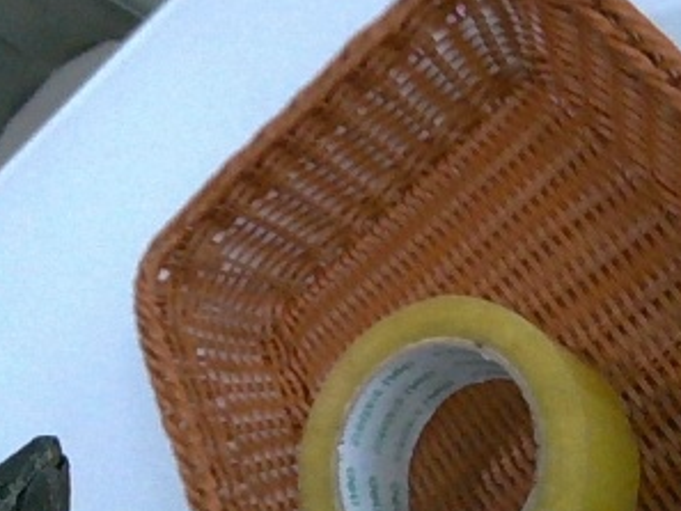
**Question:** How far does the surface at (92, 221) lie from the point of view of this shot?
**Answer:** 59.9 cm

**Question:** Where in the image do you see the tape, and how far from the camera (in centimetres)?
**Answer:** (468, 466), 35.7 cm

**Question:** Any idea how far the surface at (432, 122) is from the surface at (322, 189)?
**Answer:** 5.9 cm

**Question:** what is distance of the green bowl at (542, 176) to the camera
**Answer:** I don't see the green bowl anywhere in the frame.

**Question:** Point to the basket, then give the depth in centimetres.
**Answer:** (329, 193), 42.3 cm

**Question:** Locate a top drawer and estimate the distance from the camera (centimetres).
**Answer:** The camera can't see the top drawer from here.

